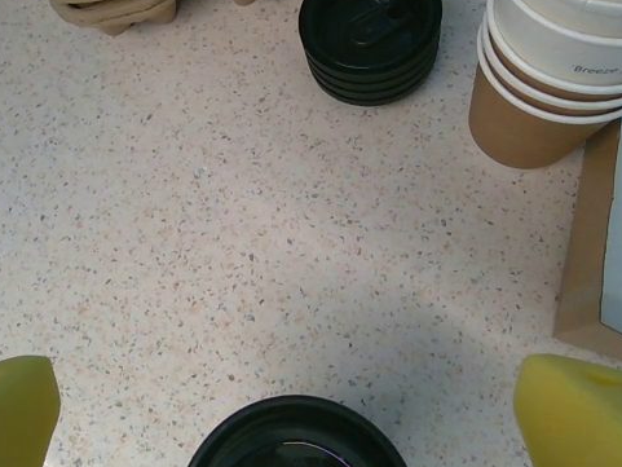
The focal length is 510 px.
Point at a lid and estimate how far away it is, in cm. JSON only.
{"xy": [289, 446], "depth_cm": 17.4}
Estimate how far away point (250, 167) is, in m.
0.352
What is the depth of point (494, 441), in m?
0.270
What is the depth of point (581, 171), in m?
0.317
